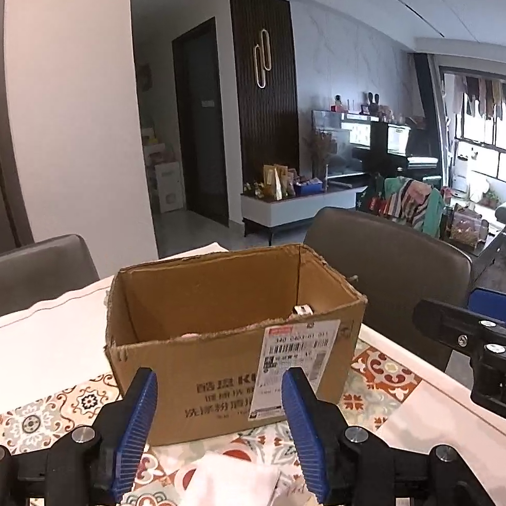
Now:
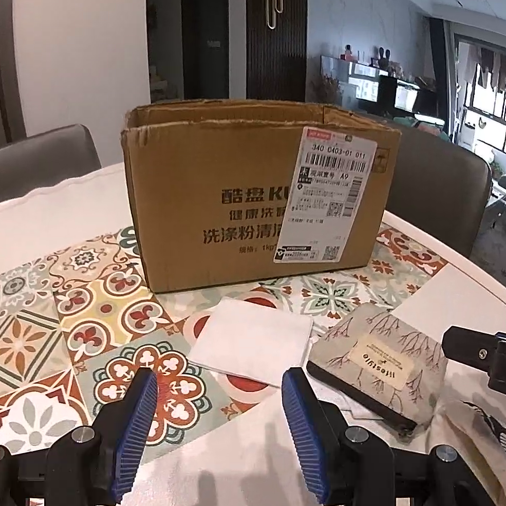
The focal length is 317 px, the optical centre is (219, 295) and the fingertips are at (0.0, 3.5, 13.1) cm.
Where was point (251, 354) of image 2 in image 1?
[226, 505]
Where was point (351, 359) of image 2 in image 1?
out of view
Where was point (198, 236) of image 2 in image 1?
[180, 414]
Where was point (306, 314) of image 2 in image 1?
[275, 464]
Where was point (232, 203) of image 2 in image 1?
[206, 391]
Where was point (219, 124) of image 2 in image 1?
[187, 341]
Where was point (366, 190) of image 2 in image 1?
[330, 357]
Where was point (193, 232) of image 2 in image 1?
[176, 412]
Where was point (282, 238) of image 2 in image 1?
[254, 405]
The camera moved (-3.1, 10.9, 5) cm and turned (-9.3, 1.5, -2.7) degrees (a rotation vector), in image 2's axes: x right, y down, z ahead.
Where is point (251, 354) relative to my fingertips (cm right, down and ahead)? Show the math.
In image 1: (226, 505)
Lens distortion: too large to triangulate
Estimated depth ≈ 22.5 cm
Right of the camera = (x − centre x) × depth / focal length = (251 − 219) × 22.5 / 317 = 2.3 cm
Down from the camera = (y − centre y) × depth / focal length = (354 − 295) × 22.5 / 317 = 4.2 cm
Offset = (right, down, depth) − fingertips = (2.3, 4.2, 22.5) − (0.0, 3.5, 13.1) = (2.3, 0.7, 9.4) cm
Between the fingers? no
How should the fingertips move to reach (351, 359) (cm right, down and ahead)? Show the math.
In image 1: out of view, so can't triangulate
Estimated depth ≈ 20.3 cm
Right of the camera ≈ 9.1 cm
Down from the camera ≈ 4.4 cm
Offset = (right, down, depth) − fingertips = (9.1, 4.4, 20.3) − (0.0, 3.5, 13.1) = (9.1, 0.9, 7.2) cm
Between the fingers? no
